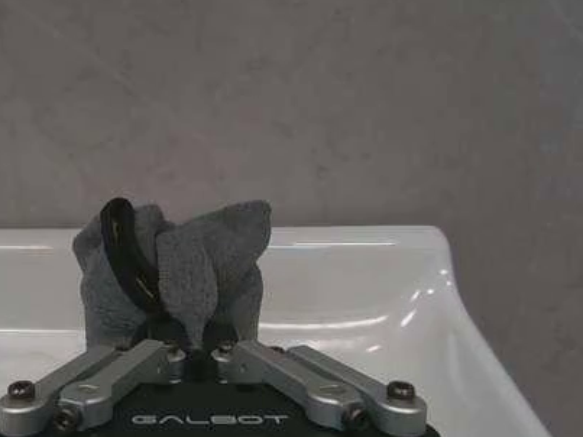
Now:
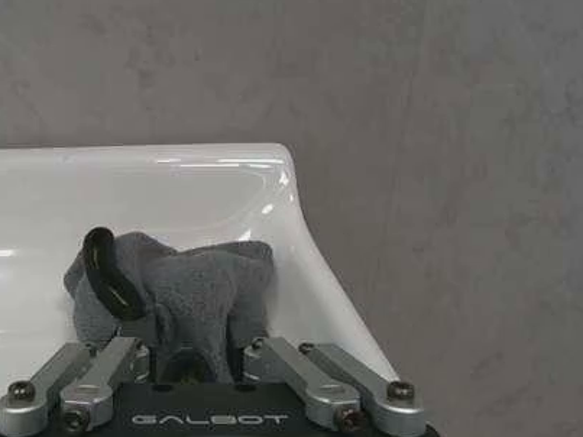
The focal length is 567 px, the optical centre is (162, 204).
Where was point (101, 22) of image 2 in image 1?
[296, 133]
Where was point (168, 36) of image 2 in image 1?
[349, 143]
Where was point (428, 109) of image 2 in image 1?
[572, 197]
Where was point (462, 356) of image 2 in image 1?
out of view
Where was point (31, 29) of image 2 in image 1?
[237, 138]
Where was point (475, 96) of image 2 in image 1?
out of view
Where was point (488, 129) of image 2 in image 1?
out of view
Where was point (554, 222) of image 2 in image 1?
out of view
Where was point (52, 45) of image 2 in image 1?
[253, 150]
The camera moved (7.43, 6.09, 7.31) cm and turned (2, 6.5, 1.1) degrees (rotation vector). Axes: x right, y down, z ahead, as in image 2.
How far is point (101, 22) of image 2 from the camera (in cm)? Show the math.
Same point in image 1: (296, 133)
Lens distortion: small
With the camera's turn undone = (296, 133) rotated by (-2, -6.5, -1.1) degrees = (228, 152)
Shift in y = 152 − 22 = 130 px
Pixels from centre = 152 − 204 = -52 px
Depth = (focal length × move down − pixels from centre × move ahead) / shift = (567 × 6.09 − (-52) × 7.31) / 130 = (3453.03 − (-380.12)) / 130 = 3833.15 / 130 = 29.5 cm
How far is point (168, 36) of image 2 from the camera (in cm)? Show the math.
Same point in image 1: (349, 143)
Lens distortion: small
With the camera's turn undone = (349, 143) rotated by (-2, -6.5, -1.1) degrees = (279, 162)
Shift in y = 162 − 36 = 126 px
Pixels from centre = 162 − 204 = -42 px
Depth = (focal length × move down − pixels from centre × move ahead) / shift = (567 × 6.09 − (-42) × 7.31) / 126 = (3453.03 − (-307.02)) / 126 = 3760.05 / 126 = 29.8 cm
